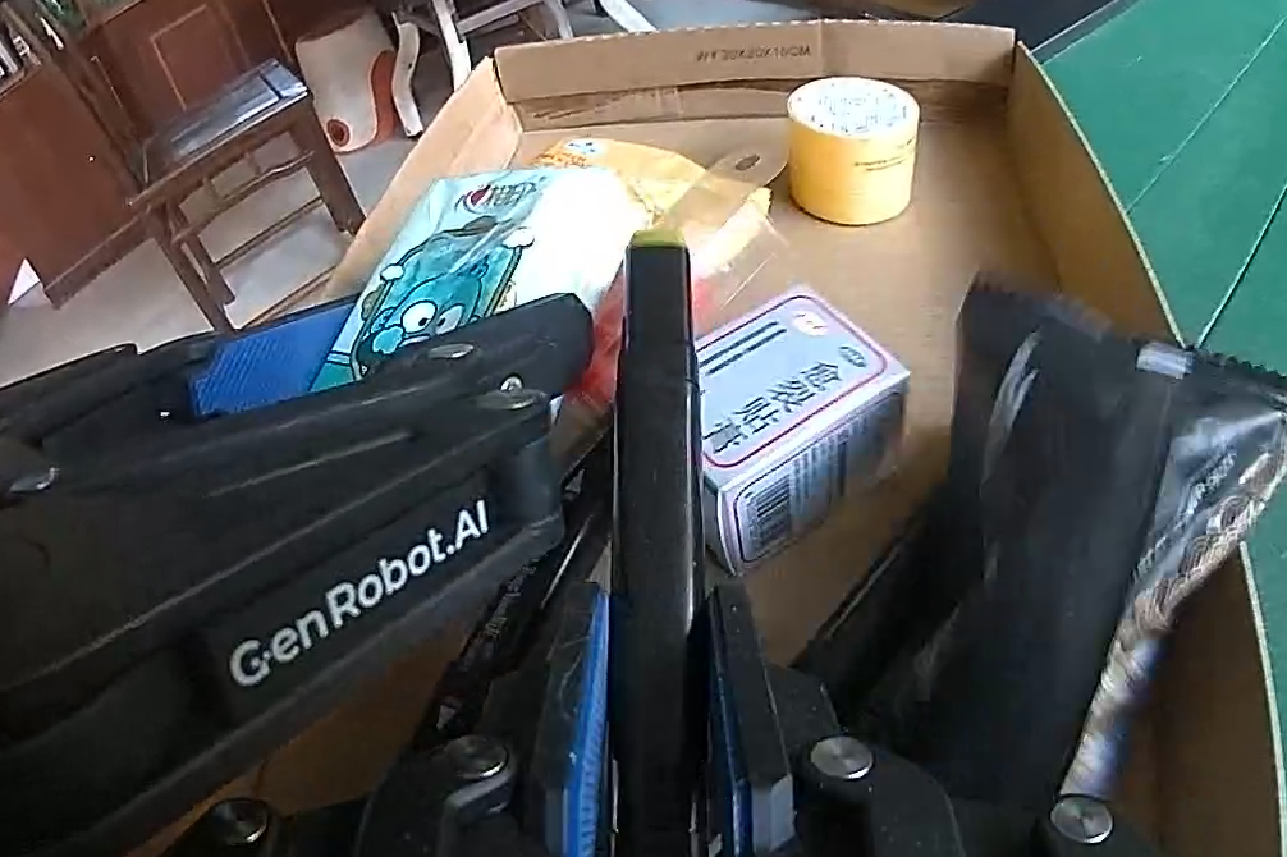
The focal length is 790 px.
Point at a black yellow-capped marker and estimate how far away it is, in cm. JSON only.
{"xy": [656, 558], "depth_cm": 11.6}
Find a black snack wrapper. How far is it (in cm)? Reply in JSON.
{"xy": [1152, 505], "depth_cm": 10.5}
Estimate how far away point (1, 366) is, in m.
1.89
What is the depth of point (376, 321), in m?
0.16
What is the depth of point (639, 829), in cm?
9.7
